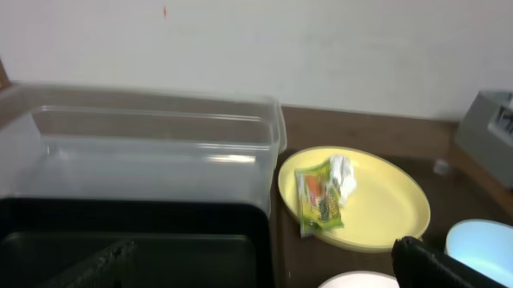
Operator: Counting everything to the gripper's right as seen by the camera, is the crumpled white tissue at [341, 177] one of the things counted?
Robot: yes
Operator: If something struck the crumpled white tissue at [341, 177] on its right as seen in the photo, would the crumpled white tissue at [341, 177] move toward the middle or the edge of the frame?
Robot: the middle
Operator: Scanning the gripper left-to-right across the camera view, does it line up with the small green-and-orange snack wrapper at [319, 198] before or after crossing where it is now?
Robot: after
